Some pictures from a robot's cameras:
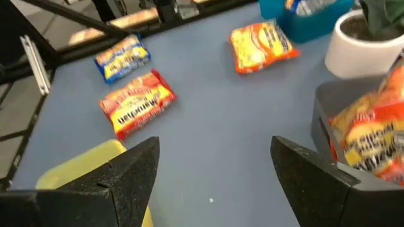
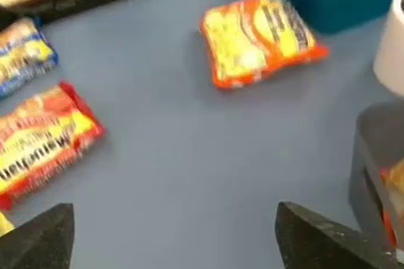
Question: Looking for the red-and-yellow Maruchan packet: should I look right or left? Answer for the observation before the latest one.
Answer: left

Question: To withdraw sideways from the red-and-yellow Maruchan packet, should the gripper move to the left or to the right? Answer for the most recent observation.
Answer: right

